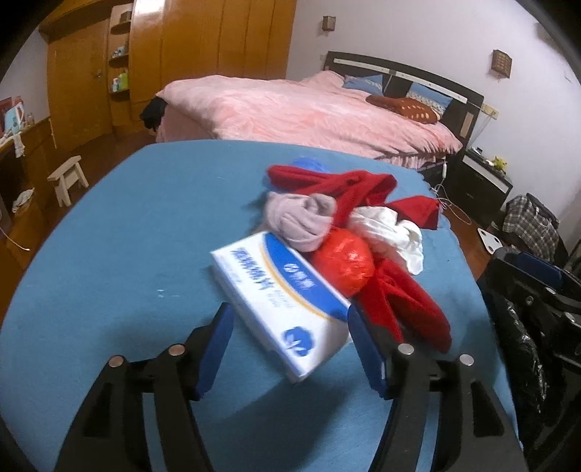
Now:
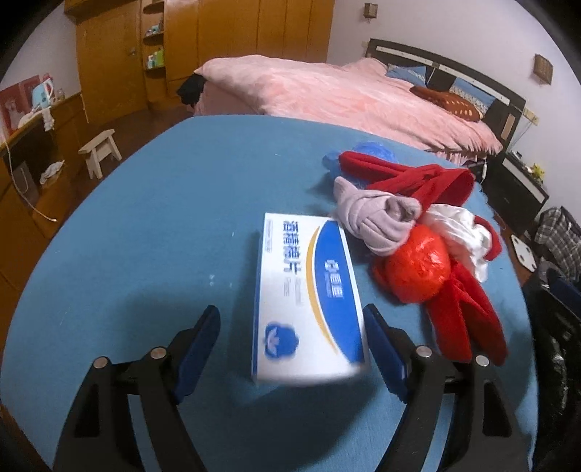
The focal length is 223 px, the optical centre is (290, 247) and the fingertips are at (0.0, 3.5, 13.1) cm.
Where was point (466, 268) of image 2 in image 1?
[395, 263]
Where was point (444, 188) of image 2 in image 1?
[366, 192]
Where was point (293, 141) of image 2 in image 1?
[240, 163]
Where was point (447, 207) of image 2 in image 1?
[369, 209]
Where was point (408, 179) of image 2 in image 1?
[332, 186]
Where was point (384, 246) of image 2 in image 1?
[303, 238]
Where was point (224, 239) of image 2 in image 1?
[181, 263]
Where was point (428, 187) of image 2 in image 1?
[351, 192]
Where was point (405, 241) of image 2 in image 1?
[324, 238]
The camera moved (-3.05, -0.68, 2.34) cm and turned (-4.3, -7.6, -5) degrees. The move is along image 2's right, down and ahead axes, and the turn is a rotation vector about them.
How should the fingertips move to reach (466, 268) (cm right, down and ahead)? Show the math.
In image 1: (395, 263)
Lens distortion: too large to triangulate
Depth by eye ≈ 13.6 cm
Right of the camera ≈ 14.0 cm
Down from the camera ≈ 1.6 cm
Offset = (right, down, depth) − fingertips = (14.0, 1.6, 13.6) − (0.0, 3.5, 13.1) = (14.0, -1.9, 0.5) cm
If I closed now, would that point be between the fingertips? no
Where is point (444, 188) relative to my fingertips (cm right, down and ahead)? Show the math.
In image 1: (366, 192)
Lens distortion: too large to triangulate
Depth by eye ≈ 14.0 cm
Right of the camera ≈ 12.1 cm
Down from the camera ≈ -4.6 cm
Offset = (right, down, depth) − fingertips = (12.1, -4.6, 14.0) − (0.0, 3.5, 13.1) = (12.1, -8.1, 0.9) cm
If I closed now, would that point be between the fingertips? no
